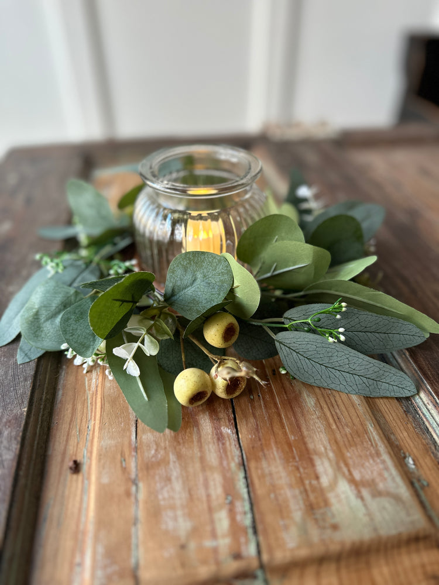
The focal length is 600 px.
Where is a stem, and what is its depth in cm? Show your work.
Position in the image: (199, 345)
Endpoints: (177, 326), (220, 361)
Span in pixels = √((220 − 177)² + (361 − 326)²) = 55 px
True span ≈ 3.4 cm
Distance from the camera = focal length × true span / span in pixels = 600 × 3.4 / 55 = 37.1 cm
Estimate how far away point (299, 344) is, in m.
0.357
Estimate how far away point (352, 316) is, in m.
0.364
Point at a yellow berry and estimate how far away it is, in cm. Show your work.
Position in the image: (192, 386)
Endpoints: (178, 401), (205, 372)
Span in pixels = √((205 − 178)² + (401 − 372)²) = 40 px
True span ≈ 2.3 cm
Distance from the camera = focal length × true span / span in pixels = 600 × 2.3 / 40 = 34.5 cm
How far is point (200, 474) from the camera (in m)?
0.330
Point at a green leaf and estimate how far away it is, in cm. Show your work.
Position in the image: (362, 328)
Endpoints: (285, 313), (424, 340)
Span in pixels = √((424 − 285)² + (340 − 313)²) = 142 px
True span ≈ 8.6 cm
Distance from the camera = focal length × true span / span in pixels = 600 × 8.6 / 142 = 36.3 cm
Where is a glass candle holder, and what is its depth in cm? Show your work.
Position in the image: (195, 203)
Endpoints: (136, 245), (257, 158)
Span in pixels = √((257 − 136)² + (245 − 158)²) = 149 px
True span ≈ 10.9 cm
Distance from the camera = focal length × true span / span in pixels = 600 × 10.9 / 149 = 43.9 cm
